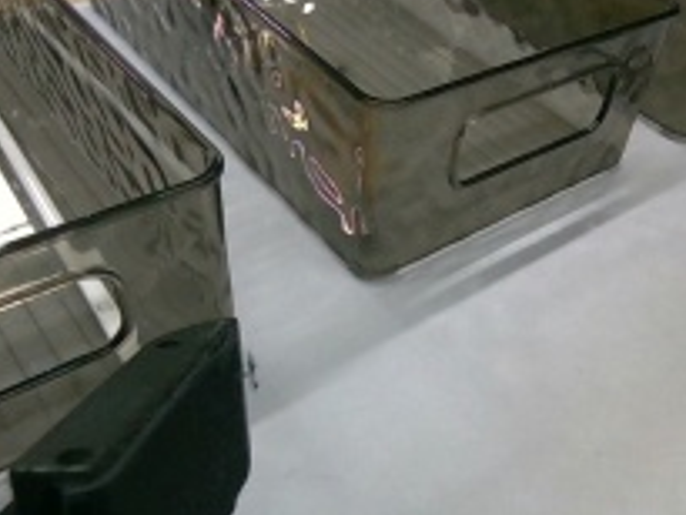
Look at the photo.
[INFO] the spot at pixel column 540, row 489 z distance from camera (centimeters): 20.8
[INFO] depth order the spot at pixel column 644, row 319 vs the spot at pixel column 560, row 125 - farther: spot at pixel column 560, row 125
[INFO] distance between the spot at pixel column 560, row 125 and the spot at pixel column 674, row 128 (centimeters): 5.8
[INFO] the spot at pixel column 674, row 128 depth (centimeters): 34.6
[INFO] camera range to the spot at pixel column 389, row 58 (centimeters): 38.8
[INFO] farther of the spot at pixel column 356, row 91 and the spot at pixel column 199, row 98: spot at pixel column 199, row 98
